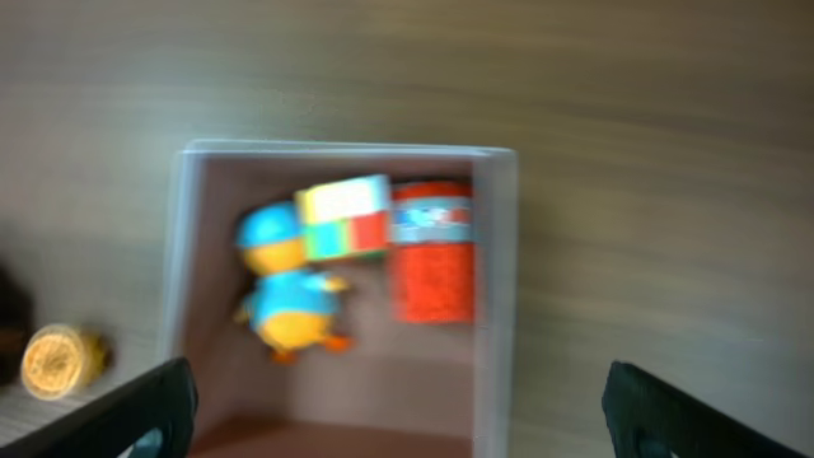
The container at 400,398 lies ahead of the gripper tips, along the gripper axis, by 15.7 centimeters.
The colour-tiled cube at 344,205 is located 19.5 centimeters from the end effector's fingertips.
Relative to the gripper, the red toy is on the right.
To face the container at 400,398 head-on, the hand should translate 0.3 centimeters left and 17.5 centimeters down.
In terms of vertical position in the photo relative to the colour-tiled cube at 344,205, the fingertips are further down.
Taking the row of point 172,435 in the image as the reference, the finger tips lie above it.
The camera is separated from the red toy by 25.3 centimeters.
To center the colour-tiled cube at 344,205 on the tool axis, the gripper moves 4.1 centimeters left and 3.1 centimeters down.
